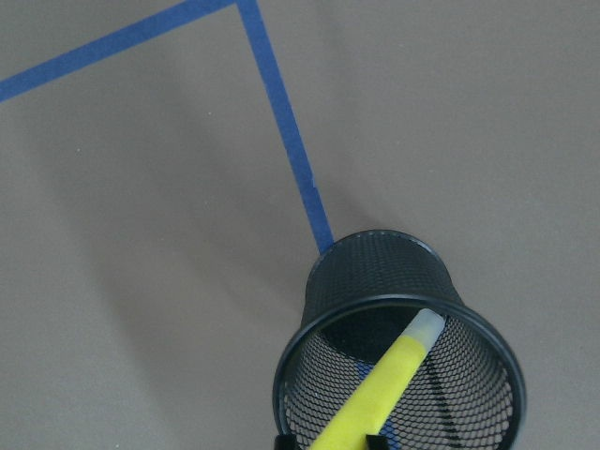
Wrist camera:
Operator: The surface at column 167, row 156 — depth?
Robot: About 0.241 m.
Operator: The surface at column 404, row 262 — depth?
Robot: About 0.196 m.
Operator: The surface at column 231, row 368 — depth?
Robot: About 0.271 m.
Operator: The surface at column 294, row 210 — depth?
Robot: About 0.241 m.
